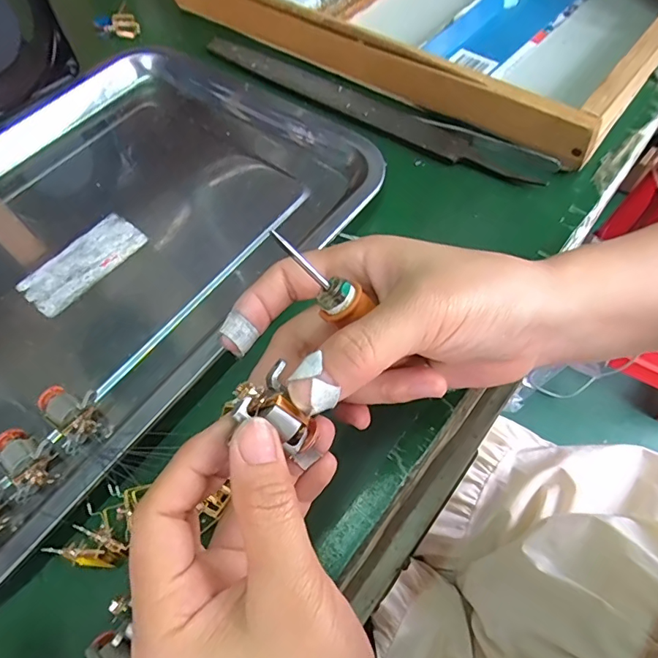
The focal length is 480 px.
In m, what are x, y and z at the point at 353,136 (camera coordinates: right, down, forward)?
(0.017, -0.135, 0.337)

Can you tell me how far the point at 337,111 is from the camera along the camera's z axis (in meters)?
0.372

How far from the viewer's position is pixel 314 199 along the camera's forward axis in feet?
1.097

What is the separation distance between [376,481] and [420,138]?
0.247 metres

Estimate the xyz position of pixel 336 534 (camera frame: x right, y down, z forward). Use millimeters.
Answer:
(4, 96, 224)

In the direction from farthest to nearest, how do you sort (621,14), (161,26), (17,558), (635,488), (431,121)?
(161,26) → (621,14) → (635,488) → (431,121) → (17,558)

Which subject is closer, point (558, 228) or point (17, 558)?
point (17, 558)

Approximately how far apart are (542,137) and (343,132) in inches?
5.29

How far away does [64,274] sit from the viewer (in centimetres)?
30.5

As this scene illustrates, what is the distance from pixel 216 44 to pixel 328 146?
0.179 m

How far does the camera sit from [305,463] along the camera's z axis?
183 mm

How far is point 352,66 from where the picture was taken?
1.258ft

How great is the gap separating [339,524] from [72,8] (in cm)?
60.4

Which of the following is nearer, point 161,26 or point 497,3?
point 497,3

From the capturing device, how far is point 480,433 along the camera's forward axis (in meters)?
0.286

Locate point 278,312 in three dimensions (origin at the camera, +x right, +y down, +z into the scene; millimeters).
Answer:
(-22, -7, 204)

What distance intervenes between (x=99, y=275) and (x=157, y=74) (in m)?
0.198

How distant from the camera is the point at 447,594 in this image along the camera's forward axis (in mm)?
401

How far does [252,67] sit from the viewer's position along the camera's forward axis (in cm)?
40.7

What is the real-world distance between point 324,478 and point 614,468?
0.335 meters

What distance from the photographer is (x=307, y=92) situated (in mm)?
385

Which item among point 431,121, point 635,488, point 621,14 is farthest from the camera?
point 621,14

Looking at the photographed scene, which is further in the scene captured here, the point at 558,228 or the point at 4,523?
the point at 558,228
